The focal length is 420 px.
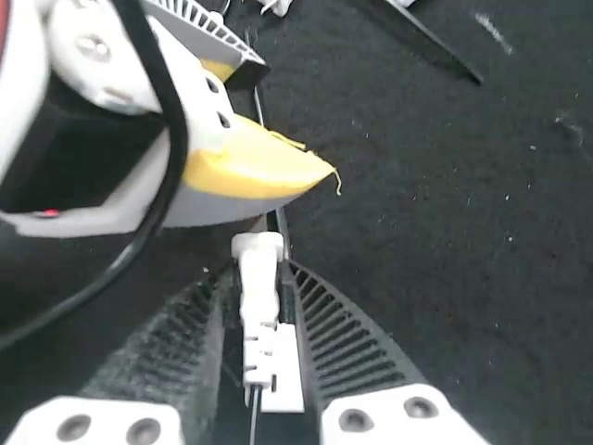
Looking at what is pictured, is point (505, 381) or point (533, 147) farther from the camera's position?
point (533, 147)

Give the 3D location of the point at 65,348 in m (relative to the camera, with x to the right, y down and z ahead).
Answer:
(-0.088, 0.051, 0.164)

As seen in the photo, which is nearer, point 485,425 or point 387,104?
point 485,425

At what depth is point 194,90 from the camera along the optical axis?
3.62 inches

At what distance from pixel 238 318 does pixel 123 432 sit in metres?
0.050

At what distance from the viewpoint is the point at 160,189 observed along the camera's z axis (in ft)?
0.305

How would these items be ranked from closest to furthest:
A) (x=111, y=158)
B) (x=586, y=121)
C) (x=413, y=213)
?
(x=111, y=158) < (x=413, y=213) < (x=586, y=121)

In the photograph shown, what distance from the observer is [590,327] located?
0.684ft

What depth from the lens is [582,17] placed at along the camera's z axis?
297mm

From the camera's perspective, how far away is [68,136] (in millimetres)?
80

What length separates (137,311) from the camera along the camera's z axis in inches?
6.82

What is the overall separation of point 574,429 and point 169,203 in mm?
208

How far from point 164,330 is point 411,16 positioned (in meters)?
0.241

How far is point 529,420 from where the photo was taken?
0.187 m

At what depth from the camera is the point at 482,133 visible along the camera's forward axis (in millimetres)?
239

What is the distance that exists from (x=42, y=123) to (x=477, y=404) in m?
0.195

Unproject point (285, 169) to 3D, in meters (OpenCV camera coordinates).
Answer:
(-0.002, -0.013, 0.117)

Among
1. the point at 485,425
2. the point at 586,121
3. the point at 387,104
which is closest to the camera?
the point at 485,425

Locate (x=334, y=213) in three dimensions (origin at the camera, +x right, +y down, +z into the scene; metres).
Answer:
(0.021, -0.001, 0.205)

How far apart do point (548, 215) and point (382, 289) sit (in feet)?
0.351

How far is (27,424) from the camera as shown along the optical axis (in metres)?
0.069

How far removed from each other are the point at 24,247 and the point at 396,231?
165 mm

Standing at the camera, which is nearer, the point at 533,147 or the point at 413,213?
the point at 413,213
